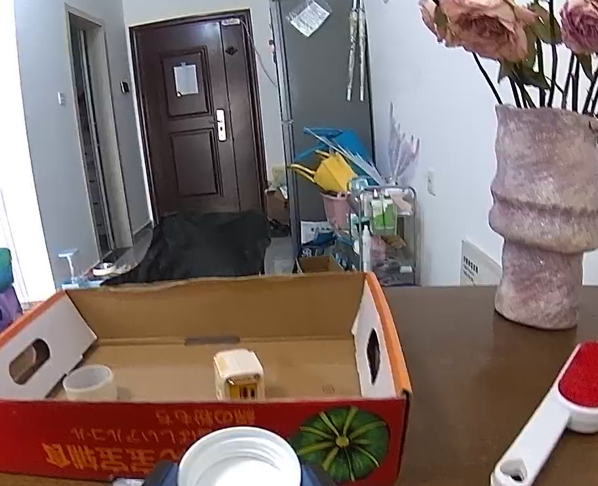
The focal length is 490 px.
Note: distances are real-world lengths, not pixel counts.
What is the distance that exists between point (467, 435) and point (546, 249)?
0.796 ft

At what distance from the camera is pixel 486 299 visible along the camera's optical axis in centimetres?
58.6

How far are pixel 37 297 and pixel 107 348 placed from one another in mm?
2590

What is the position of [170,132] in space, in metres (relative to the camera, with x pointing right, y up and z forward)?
(-1.210, 1.116, 4.611)

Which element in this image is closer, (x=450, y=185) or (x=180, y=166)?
(x=450, y=185)

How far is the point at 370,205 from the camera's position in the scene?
1.979m

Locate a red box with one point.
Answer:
[173,448]

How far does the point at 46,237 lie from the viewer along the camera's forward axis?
264.3 cm

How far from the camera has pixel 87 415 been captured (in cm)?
26.2

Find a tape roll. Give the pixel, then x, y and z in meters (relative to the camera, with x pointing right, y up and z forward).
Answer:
(89, 383), at (-0.181, -0.117, 0.383)

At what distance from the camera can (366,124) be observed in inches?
117.63

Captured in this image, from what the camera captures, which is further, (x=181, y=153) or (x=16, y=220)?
(x=181, y=153)

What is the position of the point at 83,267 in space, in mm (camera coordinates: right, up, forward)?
(-1463, -123, 3125)

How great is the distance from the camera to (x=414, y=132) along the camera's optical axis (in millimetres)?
2024

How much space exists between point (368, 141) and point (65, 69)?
2.114 meters

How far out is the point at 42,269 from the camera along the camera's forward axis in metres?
2.632

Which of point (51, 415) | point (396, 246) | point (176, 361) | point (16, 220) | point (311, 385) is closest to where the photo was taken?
point (51, 415)

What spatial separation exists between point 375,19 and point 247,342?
2.493m

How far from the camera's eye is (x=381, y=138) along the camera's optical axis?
8.884ft
